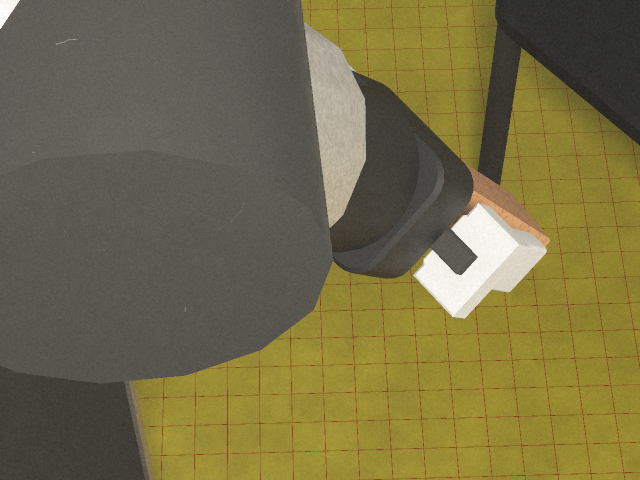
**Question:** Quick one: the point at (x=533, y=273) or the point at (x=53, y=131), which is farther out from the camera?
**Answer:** point at (x=533, y=273)

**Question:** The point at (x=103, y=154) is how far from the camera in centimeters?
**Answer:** 33.7

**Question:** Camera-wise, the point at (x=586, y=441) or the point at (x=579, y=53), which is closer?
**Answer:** point at (x=579, y=53)

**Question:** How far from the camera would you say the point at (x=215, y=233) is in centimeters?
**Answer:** 36.5

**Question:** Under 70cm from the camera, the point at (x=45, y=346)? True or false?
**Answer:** true

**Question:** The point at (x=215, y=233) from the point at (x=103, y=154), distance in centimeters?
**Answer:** 4.0

